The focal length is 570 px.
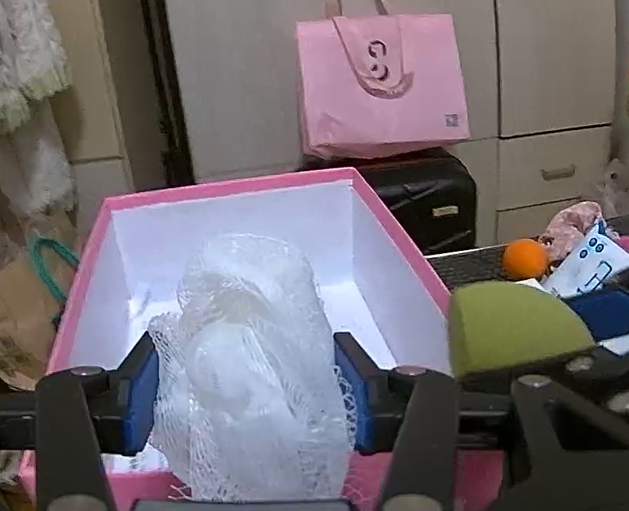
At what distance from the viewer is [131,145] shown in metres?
1.30

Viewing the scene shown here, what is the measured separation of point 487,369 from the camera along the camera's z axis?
0.16 metres

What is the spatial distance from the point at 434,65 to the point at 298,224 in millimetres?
721

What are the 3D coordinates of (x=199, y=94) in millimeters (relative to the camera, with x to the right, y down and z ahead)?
(-235, -334, 1134)

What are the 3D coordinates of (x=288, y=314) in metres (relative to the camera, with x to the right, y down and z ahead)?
(-0.006, 0.013, 0.127)

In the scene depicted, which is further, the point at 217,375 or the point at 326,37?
the point at 326,37

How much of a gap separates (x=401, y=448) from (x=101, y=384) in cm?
6.1

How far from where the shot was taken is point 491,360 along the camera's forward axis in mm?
163

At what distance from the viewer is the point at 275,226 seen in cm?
47.4

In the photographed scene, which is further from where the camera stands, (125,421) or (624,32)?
(624,32)

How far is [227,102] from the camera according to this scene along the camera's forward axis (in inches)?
45.25

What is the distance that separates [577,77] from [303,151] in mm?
703

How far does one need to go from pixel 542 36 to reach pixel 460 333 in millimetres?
1239

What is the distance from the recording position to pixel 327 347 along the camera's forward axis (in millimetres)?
129

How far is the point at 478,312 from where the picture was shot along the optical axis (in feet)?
0.56

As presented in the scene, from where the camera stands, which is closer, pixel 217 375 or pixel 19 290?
pixel 217 375

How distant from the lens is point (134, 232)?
454mm

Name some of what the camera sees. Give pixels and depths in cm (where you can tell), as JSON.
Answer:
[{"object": "open pink box", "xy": [88, 266], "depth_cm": 35.2}, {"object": "sponge", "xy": [516, 328], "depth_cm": 16.7}, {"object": "white mesh bath pouf", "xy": [252, 351]}]
